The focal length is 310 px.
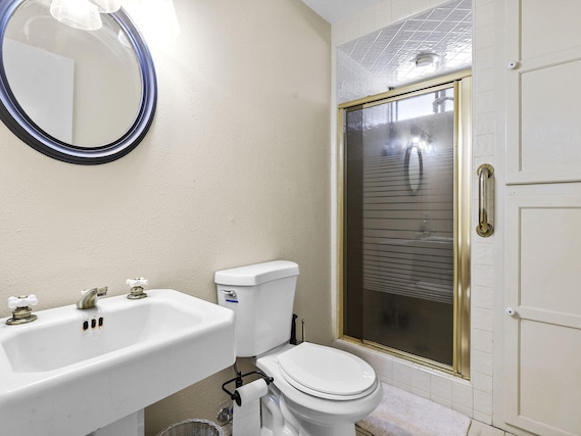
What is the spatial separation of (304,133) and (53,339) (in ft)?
5.23

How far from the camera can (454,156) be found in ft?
5.69

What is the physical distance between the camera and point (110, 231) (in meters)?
1.11

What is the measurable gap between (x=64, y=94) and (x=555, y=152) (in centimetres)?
195

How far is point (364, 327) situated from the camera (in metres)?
2.11

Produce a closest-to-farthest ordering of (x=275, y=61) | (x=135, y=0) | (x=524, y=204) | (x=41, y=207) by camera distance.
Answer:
(x=41, y=207)
(x=135, y=0)
(x=524, y=204)
(x=275, y=61)

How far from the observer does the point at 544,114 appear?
1.41 metres

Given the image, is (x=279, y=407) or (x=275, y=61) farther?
(x=275, y=61)

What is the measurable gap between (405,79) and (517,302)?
1492mm

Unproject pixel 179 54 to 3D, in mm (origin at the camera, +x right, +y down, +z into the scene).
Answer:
(-464, -682, 1304)

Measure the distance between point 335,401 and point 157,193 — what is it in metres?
1.03

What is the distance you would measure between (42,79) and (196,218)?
0.69m

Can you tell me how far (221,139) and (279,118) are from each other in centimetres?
45

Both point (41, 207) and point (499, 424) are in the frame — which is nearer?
point (41, 207)

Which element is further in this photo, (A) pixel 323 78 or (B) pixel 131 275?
(A) pixel 323 78

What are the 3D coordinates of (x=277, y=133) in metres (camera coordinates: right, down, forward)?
(-0.08, -0.48, 1.77)

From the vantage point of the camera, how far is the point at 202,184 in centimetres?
140

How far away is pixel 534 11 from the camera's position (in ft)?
4.72

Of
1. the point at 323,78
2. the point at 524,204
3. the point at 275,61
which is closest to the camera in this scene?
the point at 524,204

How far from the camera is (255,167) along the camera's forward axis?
5.39 ft

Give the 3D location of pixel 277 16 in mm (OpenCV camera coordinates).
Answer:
(-75, -1141, 1772)

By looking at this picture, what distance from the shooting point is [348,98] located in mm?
2208

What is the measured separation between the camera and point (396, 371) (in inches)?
74.6
